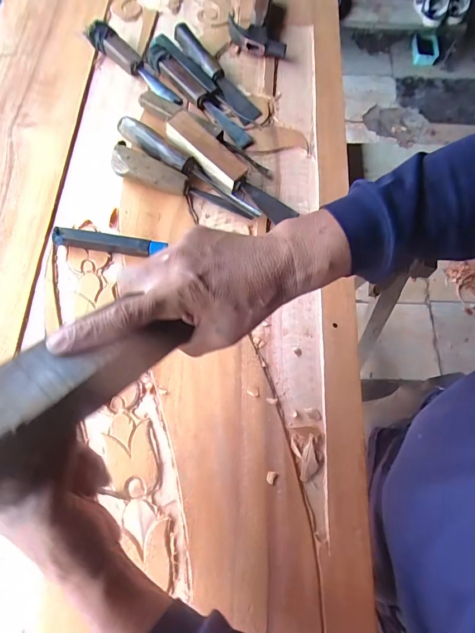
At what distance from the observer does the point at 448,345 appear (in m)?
1.455

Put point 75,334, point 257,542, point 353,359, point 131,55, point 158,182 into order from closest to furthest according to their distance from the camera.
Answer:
point 75,334 < point 257,542 < point 353,359 < point 158,182 < point 131,55

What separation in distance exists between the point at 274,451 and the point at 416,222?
0.271 metres

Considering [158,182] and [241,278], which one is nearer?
[241,278]

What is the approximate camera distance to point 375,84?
1730 millimetres

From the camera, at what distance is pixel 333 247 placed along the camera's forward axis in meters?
0.276

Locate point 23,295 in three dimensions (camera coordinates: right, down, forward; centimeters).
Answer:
(-26.4, -2.7, 46.1)

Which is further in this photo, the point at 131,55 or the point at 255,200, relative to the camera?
the point at 131,55

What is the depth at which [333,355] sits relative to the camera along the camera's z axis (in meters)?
0.448

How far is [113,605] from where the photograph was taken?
0.262 meters

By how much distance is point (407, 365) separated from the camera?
1.393 metres

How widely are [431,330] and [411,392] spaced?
3.140 feet

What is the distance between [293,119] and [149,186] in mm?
253

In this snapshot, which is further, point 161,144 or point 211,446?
point 161,144

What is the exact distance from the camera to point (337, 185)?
0.531 m

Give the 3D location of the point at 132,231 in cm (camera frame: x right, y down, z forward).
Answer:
(-14.0, -11.4, 50.1)

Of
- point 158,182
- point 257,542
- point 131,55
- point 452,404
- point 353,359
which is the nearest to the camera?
point 452,404

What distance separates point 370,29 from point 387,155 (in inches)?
56.18

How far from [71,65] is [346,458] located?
67.7 cm

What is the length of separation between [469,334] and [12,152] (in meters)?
1.564

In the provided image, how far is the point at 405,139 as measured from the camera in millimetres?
1764

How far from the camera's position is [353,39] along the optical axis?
1.659m

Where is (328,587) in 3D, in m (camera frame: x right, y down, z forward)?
(0.088, 0.263, 0.362)
